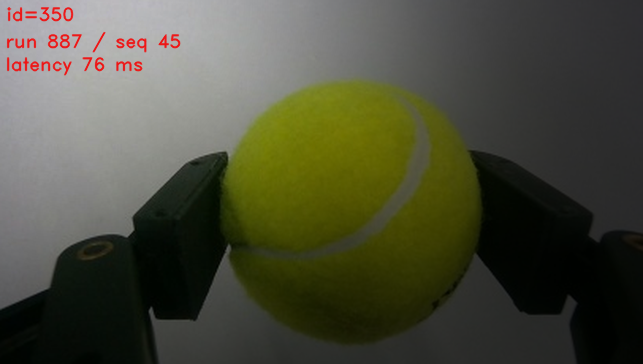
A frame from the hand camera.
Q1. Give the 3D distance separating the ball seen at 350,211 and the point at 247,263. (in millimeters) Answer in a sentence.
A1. That's roughly 28 mm.

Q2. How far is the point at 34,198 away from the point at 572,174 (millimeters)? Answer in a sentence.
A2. The distance is about 286 mm.

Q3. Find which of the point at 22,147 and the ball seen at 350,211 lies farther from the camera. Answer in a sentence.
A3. The point at 22,147 lies farther out.

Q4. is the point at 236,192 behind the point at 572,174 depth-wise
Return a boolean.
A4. false

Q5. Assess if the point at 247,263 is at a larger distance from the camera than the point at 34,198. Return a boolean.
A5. false

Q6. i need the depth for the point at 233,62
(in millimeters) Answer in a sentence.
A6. Its depth is about 194 mm.

